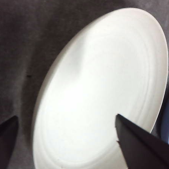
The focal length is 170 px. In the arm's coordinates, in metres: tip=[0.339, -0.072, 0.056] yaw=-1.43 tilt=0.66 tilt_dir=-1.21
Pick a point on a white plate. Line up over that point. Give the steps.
White plate: at (105, 82)
Spot straight below the gripper: (46, 106)
Gap right in the image ≈ 0.080 m
Gap up in the image ≈ 0.008 m
Image right, in the arm's axes = (cos(yaw), sin(yaw)) = (cos(-1.43), sin(-1.43)) = (0.140, -0.990)
Image up, in the arm's axes = (-sin(yaw), cos(yaw)) = (0.990, 0.140)
Move = gap right × image right + gap up × image up = 0.080 × (0.140, -0.990) + 0.008 × (0.990, 0.140) = (0.019, -0.078) m
Target = tip + move = (0.339, -0.072) + (0.019, -0.078) = (0.358, -0.150) m
Distance to move = √(0.019² + (-0.078)²) = 0.080 m
Lined up before the move (within 0.02 m)? 0.080 ≥ 0.02, so no
